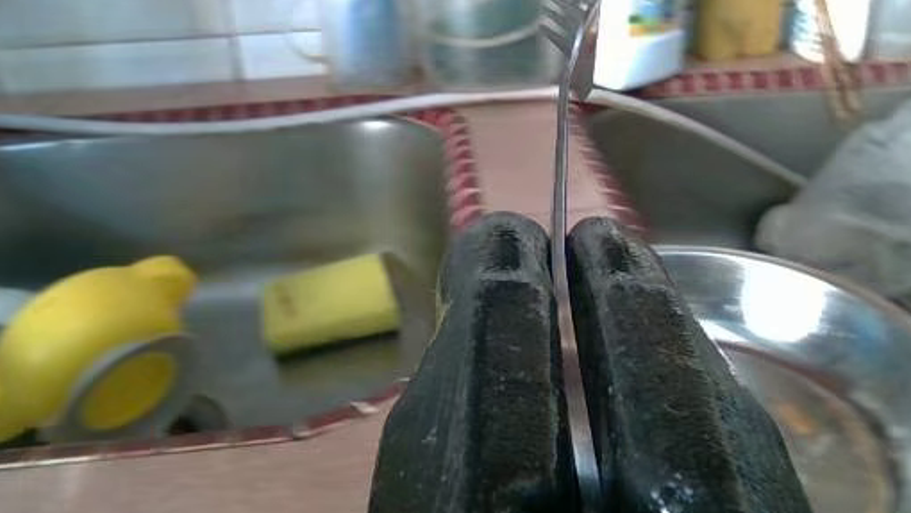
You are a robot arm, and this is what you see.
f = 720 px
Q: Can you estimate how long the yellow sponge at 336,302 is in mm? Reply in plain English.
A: Approximately 94 mm.
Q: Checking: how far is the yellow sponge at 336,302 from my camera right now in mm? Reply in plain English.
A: About 530 mm.
